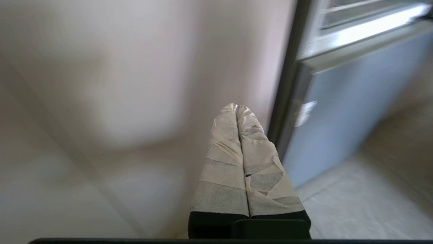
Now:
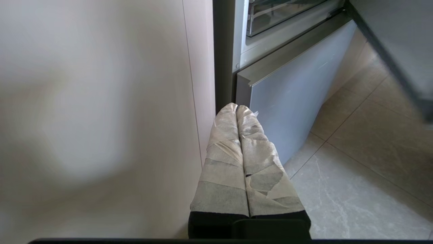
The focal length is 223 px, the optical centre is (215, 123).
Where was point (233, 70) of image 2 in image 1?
[297, 58]
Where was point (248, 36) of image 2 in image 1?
[320, 28]
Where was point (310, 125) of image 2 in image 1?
[363, 136]
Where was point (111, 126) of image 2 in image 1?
[190, 84]
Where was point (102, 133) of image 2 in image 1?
[182, 89]
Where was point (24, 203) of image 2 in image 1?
[117, 131]
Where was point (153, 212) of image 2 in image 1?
[198, 176]
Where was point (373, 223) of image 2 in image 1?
out of view
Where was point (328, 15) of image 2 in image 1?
[411, 20]
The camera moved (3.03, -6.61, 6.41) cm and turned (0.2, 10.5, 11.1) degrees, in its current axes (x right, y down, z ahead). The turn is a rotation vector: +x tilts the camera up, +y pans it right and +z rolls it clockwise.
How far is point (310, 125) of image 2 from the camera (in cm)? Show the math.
Match in image 1: (363, 136)
Lens distortion: small
With the camera's turn undone = (363, 136) rotated by (-0.2, -10.5, -11.1) degrees = (310, 113)
Disparity in y = 113 - 125 = -12 px
Pixels from centre = 113 - 123 = -10 px
Depth = (focal length · move down - pixels from centre · move ahead) / disparity = (223 · (-6.61) - (-10) · 6.41) / (-12) = (-1474.03 - (-64.1)) / (-12) = -1409.93 / (-12) = 117.5 cm
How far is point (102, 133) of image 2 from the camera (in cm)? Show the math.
Match in image 1: (182, 89)
Lens distortion: small
With the camera's turn undone = (182, 89) rotated by (-0.2, -10.5, -11.1) degrees = (133, 100)
Disparity in y = 100 - 133 = -33 px
Pixels from centre = 100 - 123 = -23 px
Depth = (focal length · move down - pixels from centre · move ahead) / disparity = (223 · (-6.61) - (-23) · 6.41) / (-33) = (-1474.03 - (-147.43)) / (-33) = -1326.6 / (-33) = 40.2 cm
